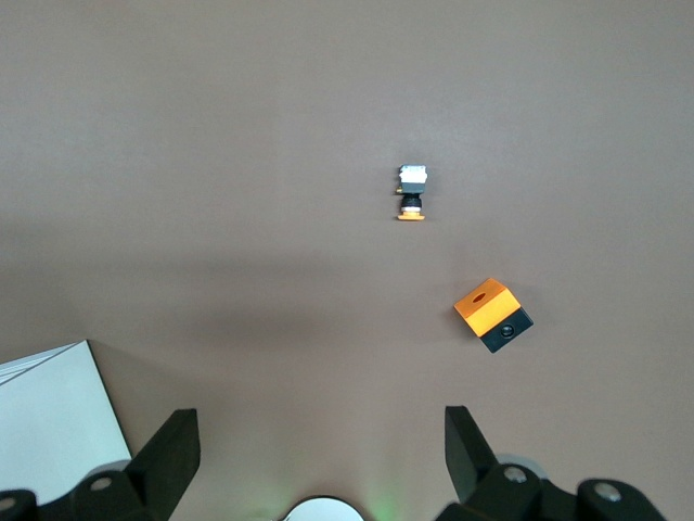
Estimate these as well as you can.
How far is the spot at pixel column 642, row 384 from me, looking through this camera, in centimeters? 66.2
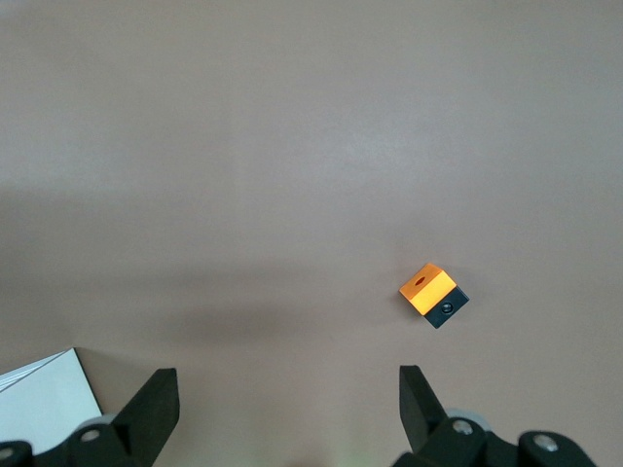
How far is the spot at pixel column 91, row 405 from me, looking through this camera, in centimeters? 64.6
